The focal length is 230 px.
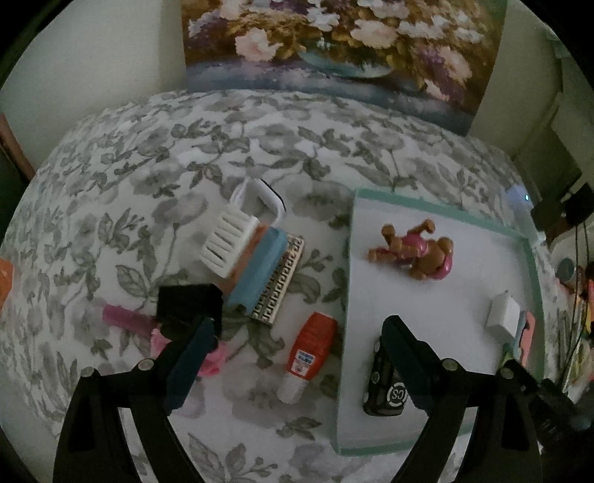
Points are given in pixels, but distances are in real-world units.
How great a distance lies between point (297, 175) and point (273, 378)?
206mm

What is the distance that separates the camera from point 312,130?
0.286 metres

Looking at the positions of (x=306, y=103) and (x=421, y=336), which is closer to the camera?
(x=421, y=336)

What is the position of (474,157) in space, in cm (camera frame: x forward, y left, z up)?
(30.7, -34.2, 18.7)

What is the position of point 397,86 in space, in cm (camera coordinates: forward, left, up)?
(29.7, -18.2, 30.3)

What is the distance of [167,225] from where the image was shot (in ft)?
0.707

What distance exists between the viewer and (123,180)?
0.763 feet

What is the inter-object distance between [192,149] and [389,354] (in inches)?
12.24

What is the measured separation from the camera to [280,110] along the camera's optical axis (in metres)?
0.308

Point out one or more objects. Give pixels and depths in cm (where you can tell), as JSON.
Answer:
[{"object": "white charger", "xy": [503, 316]}, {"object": "black toy car", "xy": [386, 390], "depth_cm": 13.5}, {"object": "patterned box", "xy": [278, 288], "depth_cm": 18.1}, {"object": "white comb", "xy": [228, 242], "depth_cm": 16.3}, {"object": "black box", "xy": [188, 308], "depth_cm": 15.5}, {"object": "orange tube", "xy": [310, 347], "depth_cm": 15.7}]

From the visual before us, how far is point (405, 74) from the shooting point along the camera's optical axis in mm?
273

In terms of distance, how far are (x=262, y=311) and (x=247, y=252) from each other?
4.7 centimetres

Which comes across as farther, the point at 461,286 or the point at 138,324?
the point at 461,286

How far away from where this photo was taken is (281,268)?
186 millimetres

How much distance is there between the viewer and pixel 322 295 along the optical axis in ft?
0.635

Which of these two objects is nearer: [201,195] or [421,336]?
[421,336]

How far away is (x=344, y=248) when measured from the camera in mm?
213

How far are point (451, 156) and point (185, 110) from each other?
18.59 inches
